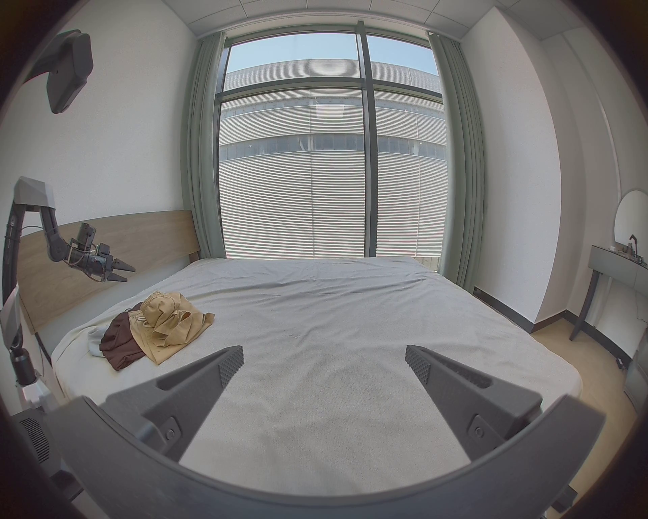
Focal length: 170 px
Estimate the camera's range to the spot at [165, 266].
~1.1 meters
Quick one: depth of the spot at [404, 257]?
~1.4 meters
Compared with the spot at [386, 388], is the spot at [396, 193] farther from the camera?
yes
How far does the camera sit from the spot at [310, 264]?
~1.3 meters
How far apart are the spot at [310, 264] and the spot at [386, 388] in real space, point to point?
~1.1 meters
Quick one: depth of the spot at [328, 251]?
~1.6 meters
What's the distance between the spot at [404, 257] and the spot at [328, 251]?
~0.7 meters
